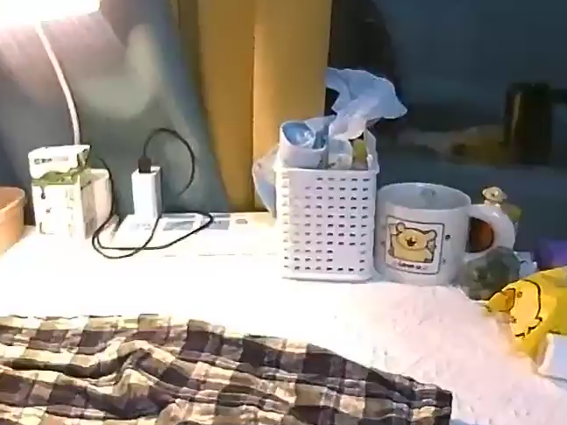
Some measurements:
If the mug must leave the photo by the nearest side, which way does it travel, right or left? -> right
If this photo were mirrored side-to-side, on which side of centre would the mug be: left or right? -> left
